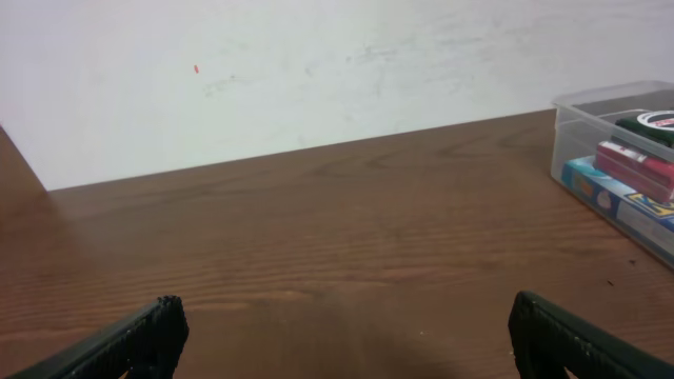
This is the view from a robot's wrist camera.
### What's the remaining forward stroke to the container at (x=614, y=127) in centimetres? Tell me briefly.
Close to 24.5 centimeters.

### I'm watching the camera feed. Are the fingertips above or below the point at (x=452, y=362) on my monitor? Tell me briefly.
The fingertips appear above the point at (x=452, y=362) in the picture.

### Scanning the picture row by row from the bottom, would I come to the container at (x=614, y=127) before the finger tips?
No.

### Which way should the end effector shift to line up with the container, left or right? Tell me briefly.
Hmm, right.

